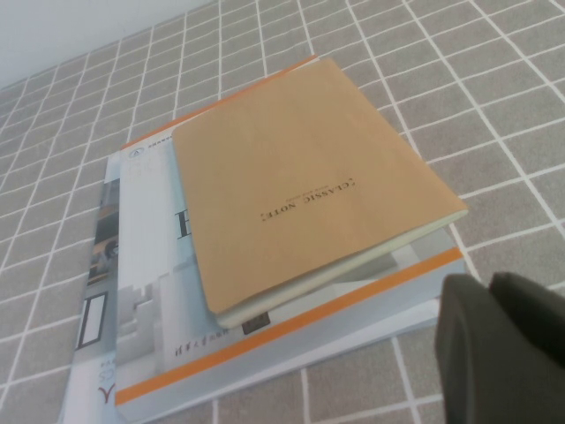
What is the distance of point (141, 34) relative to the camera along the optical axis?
70.8 cm

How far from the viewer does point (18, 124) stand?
25.67 inches

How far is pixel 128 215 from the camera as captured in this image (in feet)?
1.29

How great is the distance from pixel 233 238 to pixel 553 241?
16.8 centimetres

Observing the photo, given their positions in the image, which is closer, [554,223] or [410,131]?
[554,223]

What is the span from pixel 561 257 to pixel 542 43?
7.72 inches

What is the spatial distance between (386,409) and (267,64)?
0.37m

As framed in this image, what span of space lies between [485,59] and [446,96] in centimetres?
4.6

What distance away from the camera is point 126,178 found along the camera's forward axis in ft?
1.42

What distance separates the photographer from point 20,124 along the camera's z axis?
2.124 feet

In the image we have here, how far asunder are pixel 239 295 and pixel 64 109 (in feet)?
1.50

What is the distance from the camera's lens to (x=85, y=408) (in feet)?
0.98

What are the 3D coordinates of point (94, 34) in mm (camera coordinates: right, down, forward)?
(-241, -245, 720)

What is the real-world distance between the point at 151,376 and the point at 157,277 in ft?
0.23

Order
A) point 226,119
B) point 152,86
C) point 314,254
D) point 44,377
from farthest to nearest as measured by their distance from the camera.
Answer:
point 152,86 → point 226,119 → point 44,377 → point 314,254

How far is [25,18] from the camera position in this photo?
0.70m

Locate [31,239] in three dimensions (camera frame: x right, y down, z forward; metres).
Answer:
(-0.207, 0.018, 0.456)

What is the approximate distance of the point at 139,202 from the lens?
39.9 cm

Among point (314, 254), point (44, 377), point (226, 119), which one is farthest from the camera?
point (226, 119)

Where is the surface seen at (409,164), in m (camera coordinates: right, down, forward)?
(0.075, -0.030, 0.299)

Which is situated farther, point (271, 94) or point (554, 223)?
point (271, 94)

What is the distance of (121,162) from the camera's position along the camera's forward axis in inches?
18.00

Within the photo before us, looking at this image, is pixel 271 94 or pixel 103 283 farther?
pixel 271 94
